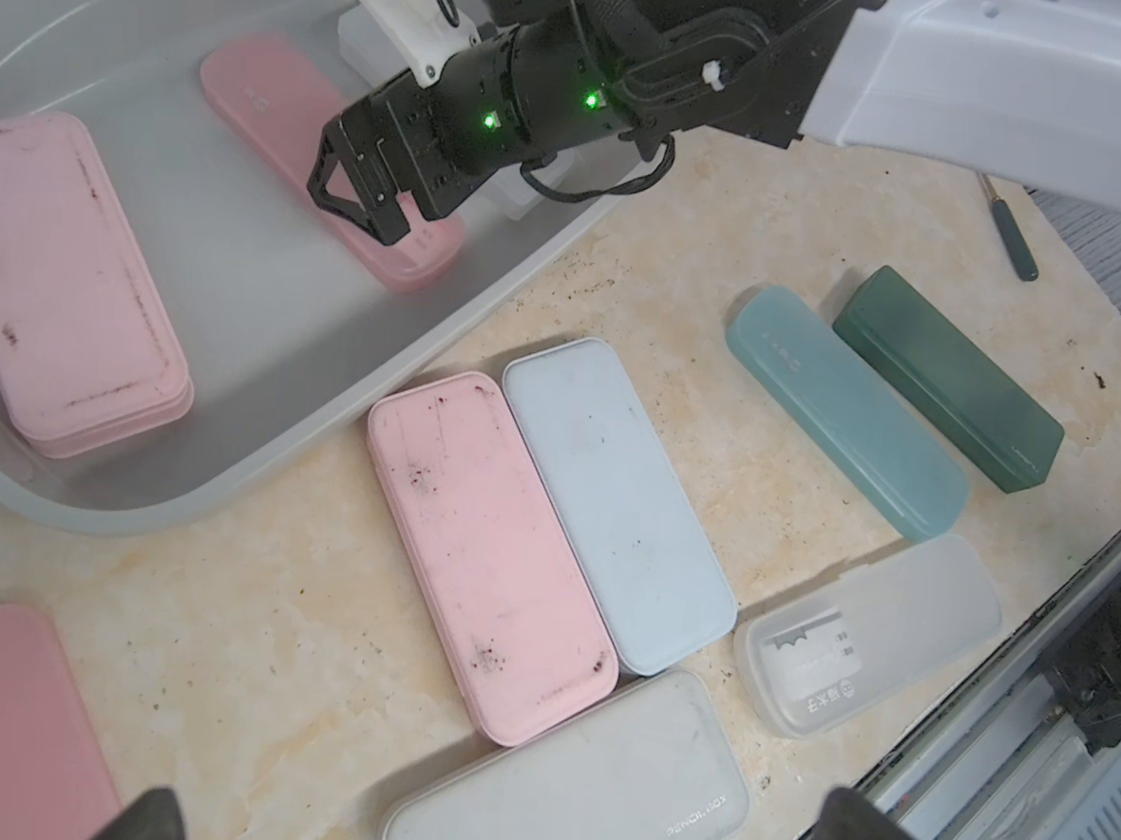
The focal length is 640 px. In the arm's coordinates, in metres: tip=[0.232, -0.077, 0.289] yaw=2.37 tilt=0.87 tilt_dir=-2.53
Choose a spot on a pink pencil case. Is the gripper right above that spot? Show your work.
Pink pencil case: at (81, 338)
Going straight down, the gripper lands at: (363, 736)
Offset right in the picture ≈ -0.166 m
Offset up in the picture ≈ 0.188 m
Picture right, in the arm's axes = (cos(yaw), sin(yaw)) = (cos(2.37), sin(2.37)) = (-0.717, 0.697)
Picture up, in the arm's axes = (-sin(yaw), cos(yaw)) = (-0.697, -0.717)
Move = offset right × picture right + offset up × picture up = -0.166 × (-0.717, 0.697) + 0.188 × (-0.697, -0.717) = (-0.012, -0.250) m
New position = tip + move = (0.232, -0.077) + (-0.012, -0.250) = (0.220, -0.327) m
Length of the move = √((-0.012)² + (-0.250)²) = 0.250 m
Lined up (within 0.02 m)? 0.250 ≥ 0.02, so no
